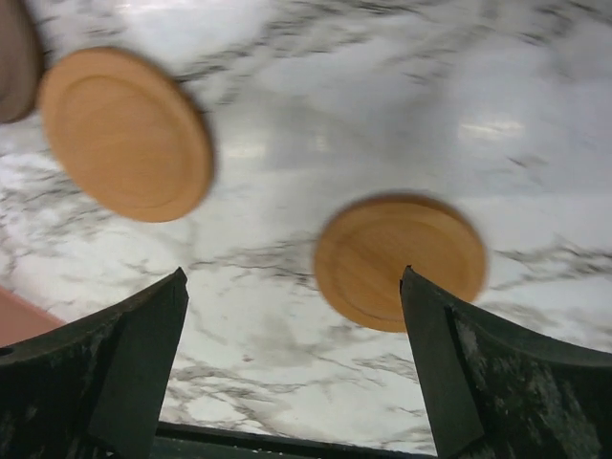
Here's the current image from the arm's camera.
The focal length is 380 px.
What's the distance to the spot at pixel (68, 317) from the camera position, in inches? 11.6 in
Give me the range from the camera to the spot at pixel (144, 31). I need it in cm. 16.0 cm
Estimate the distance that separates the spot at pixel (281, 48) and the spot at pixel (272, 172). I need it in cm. 5.7 cm
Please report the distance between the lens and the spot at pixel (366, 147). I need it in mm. 171 mm
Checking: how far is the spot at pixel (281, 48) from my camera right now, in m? 0.154 m
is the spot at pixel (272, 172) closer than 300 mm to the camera Yes
